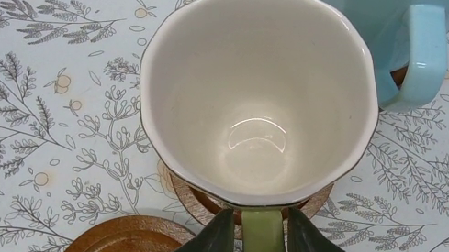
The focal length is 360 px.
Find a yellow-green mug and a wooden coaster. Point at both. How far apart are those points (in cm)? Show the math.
Yellow-green mug: at (260, 102), depth ≈ 16.7 cm
Wooden coaster: at (115, 249), depth ≈ 22.1 cm
Offset across the image ≈ 12.1 cm
Depth offset = 22.1 − 16.7 = 5.4 cm
Total distance = √(offset across the image² + depth offset²) = √(12.1² + 5.4²) = 13.3 cm
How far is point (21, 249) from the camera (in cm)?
22.9
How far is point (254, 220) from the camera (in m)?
0.131
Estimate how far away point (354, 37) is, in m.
0.128
